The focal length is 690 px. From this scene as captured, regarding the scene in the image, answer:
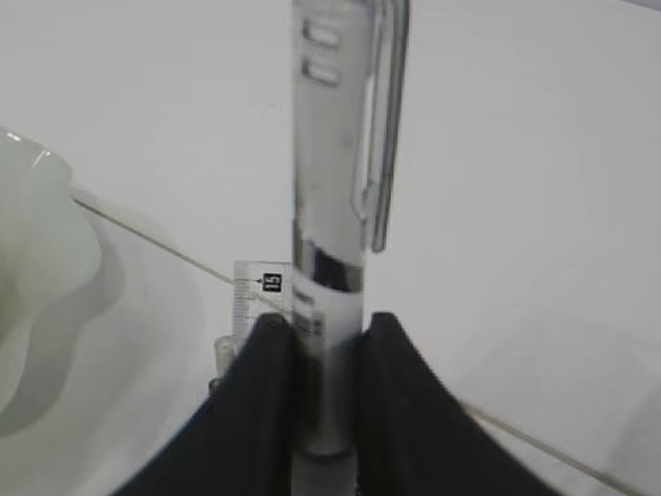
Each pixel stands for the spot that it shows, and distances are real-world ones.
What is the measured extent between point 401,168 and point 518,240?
9.1 cm

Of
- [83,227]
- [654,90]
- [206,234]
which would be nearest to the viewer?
[83,227]

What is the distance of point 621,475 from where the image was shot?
30.3cm

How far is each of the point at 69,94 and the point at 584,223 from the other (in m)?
0.356

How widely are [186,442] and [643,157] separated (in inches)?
18.81

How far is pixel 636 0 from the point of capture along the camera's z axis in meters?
0.709

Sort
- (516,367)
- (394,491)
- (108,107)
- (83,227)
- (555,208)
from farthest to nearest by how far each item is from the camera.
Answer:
(108,107) > (555,208) > (516,367) > (83,227) > (394,491)

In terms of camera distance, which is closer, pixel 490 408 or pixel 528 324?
pixel 490 408

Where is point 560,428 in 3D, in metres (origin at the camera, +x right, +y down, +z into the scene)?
(0.103, 0.080, 0.318)

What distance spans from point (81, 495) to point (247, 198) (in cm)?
19.2

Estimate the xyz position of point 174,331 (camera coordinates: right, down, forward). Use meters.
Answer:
(-0.075, 0.040, 0.335)

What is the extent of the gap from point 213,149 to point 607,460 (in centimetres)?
28.5

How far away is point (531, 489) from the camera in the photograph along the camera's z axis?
0.235 feet

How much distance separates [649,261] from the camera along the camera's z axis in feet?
1.330

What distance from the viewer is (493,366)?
34.0 centimetres

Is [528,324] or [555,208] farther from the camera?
[555,208]

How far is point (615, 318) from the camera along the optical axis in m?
0.370

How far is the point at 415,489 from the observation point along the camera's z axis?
0.072 m

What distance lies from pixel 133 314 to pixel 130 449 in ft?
0.237

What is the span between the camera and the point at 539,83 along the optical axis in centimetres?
55.3

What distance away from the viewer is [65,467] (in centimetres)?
28.2

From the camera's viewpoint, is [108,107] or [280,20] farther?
[280,20]

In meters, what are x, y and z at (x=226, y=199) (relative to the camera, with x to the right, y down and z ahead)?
(-0.063, -0.029, 0.410)
